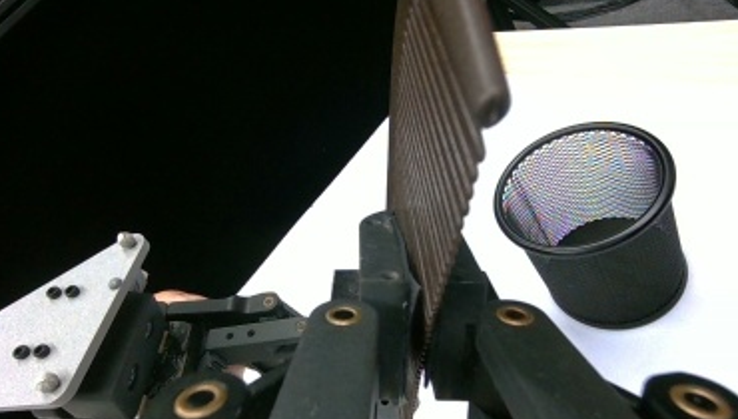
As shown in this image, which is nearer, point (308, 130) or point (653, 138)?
point (653, 138)

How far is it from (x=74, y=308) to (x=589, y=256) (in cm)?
21.4

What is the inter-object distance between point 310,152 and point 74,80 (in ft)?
1.775

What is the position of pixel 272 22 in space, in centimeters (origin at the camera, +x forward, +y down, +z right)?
(103.8, -44.2, -22.9)

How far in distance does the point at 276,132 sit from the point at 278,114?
0.045 metres

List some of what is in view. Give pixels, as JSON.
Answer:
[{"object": "teeth", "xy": [433, 154]}]

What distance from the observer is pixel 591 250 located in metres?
0.205

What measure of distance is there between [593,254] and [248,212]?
0.978m

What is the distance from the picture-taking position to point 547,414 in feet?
0.171

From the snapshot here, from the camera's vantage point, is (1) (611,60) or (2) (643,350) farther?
(1) (611,60)

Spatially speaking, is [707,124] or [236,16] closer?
[707,124]

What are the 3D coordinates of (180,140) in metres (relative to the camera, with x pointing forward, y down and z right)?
(0.956, -0.151, -0.415)

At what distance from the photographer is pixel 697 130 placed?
12.48 inches

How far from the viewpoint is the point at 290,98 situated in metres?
1.106

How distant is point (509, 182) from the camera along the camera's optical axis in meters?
0.262

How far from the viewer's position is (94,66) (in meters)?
0.833

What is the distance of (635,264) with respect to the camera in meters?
0.221

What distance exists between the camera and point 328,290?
437 millimetres
